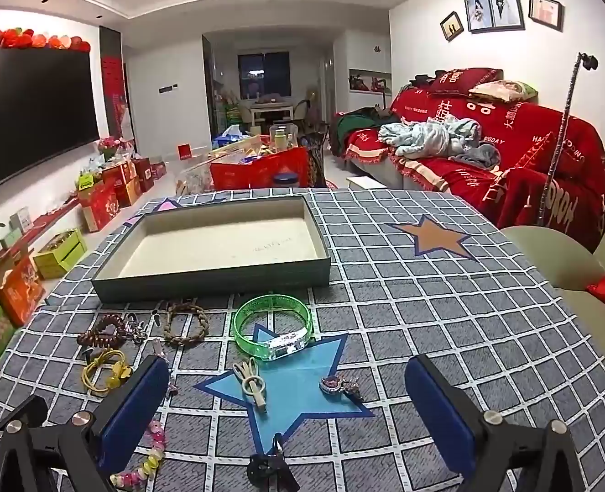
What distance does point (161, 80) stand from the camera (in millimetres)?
3744

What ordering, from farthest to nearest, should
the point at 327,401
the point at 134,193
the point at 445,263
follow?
the point at 134,193 > the point at 445,263 > the point at 327,401

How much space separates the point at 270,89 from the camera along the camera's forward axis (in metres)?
5.208

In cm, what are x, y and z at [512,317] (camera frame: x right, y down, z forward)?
(24.8, 7.3, 25.3)

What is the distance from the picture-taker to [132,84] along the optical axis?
3.619 meters

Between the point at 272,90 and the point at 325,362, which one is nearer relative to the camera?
the point at 325,362

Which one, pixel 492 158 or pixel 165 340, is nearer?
pixel 165 340

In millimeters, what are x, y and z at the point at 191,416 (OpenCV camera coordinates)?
(-82, 126, 170)

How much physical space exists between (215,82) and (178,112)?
1.221 m

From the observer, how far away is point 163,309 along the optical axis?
0.273m

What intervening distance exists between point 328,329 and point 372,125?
9.405ft

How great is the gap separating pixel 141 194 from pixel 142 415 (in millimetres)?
3025

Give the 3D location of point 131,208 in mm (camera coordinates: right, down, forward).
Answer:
(-1553, -381, 2228)

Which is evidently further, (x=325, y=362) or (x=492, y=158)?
(x=492, y=158)

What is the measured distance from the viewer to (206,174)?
0.952 m

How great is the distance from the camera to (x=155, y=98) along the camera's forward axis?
3857 mm

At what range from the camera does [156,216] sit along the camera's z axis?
0.445m

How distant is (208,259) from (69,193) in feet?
8.271

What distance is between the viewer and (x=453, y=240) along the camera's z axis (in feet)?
1.346

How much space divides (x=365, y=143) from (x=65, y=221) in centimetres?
248.3

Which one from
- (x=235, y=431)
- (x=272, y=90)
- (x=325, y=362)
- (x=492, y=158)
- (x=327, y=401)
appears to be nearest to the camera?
(x=235, y=431)

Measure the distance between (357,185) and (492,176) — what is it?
0.907 meters

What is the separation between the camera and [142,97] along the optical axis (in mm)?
3775
